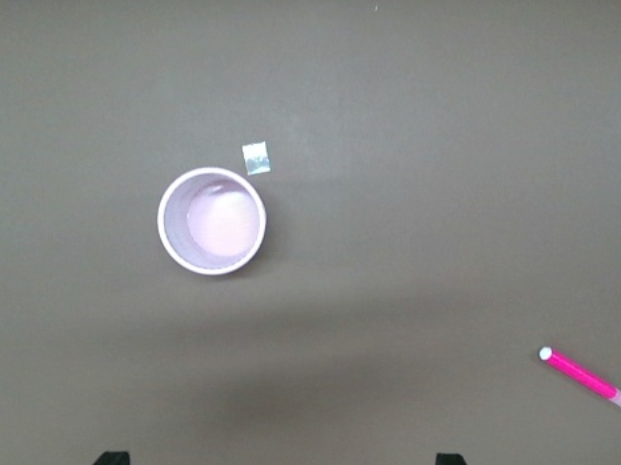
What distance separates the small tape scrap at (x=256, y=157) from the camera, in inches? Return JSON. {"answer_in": 21.1}
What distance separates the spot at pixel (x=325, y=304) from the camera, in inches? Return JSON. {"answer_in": 21.4}
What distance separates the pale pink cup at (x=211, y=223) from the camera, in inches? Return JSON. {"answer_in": 20.9}
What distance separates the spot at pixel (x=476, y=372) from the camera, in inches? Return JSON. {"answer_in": 21.8}
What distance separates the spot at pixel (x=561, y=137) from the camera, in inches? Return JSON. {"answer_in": 21.6}
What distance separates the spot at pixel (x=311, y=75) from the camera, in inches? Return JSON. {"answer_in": 21.1}
